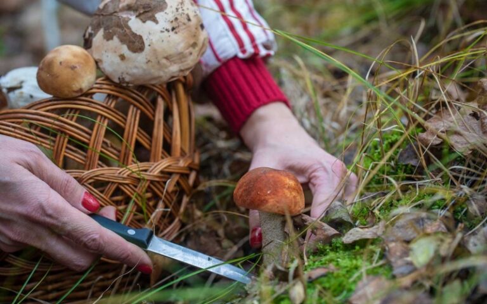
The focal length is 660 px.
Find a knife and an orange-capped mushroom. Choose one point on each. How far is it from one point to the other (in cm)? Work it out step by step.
Knife: pixel (173, 249), depth: about 68.0 cm
Orange-capped mushroom: pixel (271, 208), depth: about 60.6 cm
Gap across the image: about 10.9 cm
Depth gap = 68.0 - 60.6 = 7.4 cm
Straight-line distance = sqrt(gap across the image^2 + depth gap^2) = sqrt(10.9^2 + 7.4^2) = 13.2 cm
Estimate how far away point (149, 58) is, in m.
0.70
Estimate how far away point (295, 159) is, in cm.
76.5
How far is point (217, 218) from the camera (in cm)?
85.7
